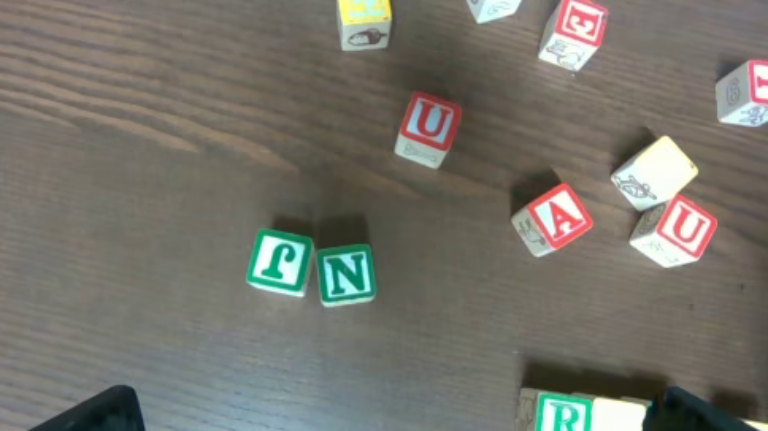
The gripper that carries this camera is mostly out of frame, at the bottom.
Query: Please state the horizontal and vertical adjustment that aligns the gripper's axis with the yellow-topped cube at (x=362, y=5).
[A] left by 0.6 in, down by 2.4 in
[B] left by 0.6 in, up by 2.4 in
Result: [B]
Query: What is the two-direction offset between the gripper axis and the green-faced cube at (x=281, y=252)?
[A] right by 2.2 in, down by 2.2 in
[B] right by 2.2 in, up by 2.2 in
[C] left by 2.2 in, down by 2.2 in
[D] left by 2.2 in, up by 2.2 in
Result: [C]
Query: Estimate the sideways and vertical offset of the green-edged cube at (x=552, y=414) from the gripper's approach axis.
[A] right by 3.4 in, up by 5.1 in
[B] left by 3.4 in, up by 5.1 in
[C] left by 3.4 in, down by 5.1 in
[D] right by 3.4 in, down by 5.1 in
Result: [D]
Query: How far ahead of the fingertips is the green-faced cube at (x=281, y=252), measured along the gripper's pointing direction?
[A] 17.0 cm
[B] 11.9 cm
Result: [A]
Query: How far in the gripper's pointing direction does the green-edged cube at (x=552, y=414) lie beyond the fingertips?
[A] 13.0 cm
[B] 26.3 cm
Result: [A]
